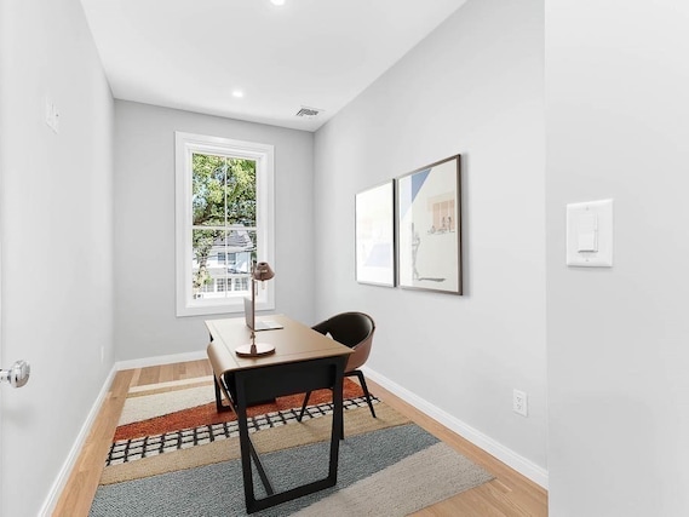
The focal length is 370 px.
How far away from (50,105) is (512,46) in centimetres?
241

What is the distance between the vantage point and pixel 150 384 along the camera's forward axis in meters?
3.35

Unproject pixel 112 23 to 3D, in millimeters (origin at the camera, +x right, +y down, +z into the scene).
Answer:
(-1626, -1643, 2553)

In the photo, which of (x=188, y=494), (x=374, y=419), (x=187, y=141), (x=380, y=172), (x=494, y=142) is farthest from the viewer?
(x=187, y=141)

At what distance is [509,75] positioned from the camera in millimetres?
2085

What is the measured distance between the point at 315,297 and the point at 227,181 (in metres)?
1.78

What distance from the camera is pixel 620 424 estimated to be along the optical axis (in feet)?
2.34

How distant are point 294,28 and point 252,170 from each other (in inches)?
84.4

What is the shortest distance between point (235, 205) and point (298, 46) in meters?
2.13

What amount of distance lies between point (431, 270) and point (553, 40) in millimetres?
1956

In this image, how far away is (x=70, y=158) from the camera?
211 centimetres

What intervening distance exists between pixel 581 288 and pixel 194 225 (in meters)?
4.11

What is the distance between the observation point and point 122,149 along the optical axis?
374 cm

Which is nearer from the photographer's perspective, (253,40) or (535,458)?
(535,458)

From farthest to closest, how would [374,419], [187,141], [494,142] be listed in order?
[187,141]
[374,419]
[494,142]

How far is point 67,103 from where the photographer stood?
2054 millimetres

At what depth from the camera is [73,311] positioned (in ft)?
7.01

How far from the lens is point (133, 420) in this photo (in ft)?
8.62

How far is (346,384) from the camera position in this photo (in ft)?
10.9

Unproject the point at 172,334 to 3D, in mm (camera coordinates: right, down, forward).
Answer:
(-1871, 829, 3982)

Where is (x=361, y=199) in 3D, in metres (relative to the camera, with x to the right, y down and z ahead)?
(0.16, -0.58, 3.59)

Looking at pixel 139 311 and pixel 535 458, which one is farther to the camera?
pixel 139 311

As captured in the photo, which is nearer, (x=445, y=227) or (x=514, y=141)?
(x=514, y=141)
